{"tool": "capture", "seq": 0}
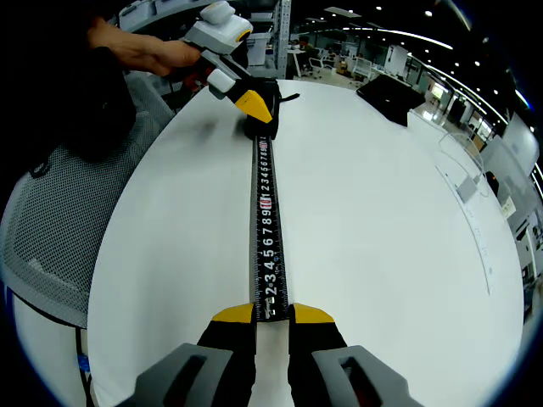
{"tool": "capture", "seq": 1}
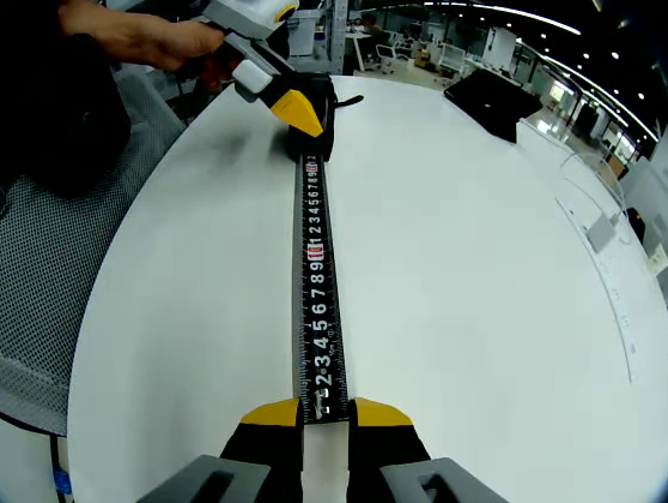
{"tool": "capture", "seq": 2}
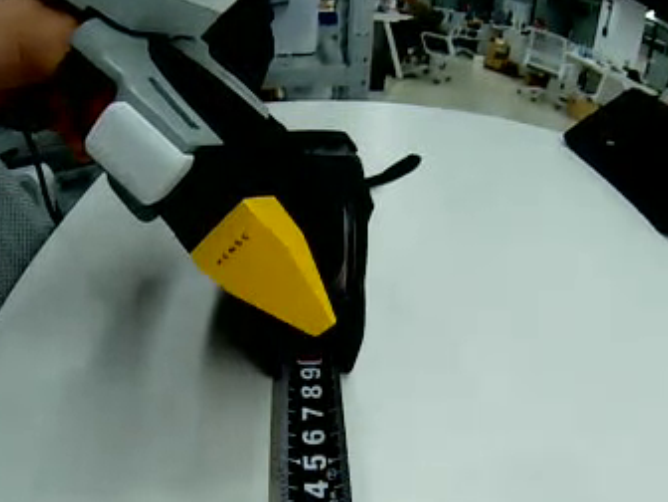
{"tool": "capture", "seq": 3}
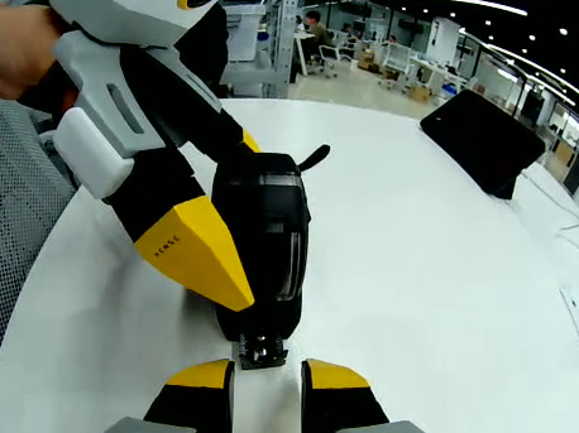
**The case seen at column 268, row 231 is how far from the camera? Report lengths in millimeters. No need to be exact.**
approximately 106 millimetres

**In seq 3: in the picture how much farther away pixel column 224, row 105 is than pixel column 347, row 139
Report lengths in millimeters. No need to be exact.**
approximately 58 millimetres

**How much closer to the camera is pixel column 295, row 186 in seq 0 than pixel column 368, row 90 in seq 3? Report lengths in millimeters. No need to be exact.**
3151 millimetres

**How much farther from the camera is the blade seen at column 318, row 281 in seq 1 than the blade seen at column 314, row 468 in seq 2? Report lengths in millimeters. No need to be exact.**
32 millimetres

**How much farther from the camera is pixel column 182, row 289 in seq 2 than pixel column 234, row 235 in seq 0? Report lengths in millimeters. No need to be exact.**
58 millimetres

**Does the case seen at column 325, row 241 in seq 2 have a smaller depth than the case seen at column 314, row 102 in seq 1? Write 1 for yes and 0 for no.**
1

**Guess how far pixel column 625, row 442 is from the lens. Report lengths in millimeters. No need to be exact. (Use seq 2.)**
approximately 149 millimetres

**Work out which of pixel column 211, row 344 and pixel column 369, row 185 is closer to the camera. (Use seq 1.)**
pixel column 211, row 344

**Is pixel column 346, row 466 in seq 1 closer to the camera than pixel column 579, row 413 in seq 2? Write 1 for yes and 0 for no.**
1

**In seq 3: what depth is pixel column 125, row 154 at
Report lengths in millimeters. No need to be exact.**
approximately 71 millimetres

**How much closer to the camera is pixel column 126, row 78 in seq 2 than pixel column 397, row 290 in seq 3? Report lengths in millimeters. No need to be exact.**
60 millimetres

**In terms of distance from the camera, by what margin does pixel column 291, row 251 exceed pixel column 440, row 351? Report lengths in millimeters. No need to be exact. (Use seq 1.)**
approximately 38 millimetres

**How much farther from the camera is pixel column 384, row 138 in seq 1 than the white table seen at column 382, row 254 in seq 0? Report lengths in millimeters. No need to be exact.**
143 millimetres

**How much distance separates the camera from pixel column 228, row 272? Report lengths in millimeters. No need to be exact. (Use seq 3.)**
approximately 91 millimetres

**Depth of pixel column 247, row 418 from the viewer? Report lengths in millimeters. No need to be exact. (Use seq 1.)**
approximately 74 millimetres

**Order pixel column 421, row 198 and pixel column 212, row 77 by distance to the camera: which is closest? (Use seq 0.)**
pixel column 212, row 77

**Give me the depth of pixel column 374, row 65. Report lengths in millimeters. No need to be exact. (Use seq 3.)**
approximately 4142 millimetres

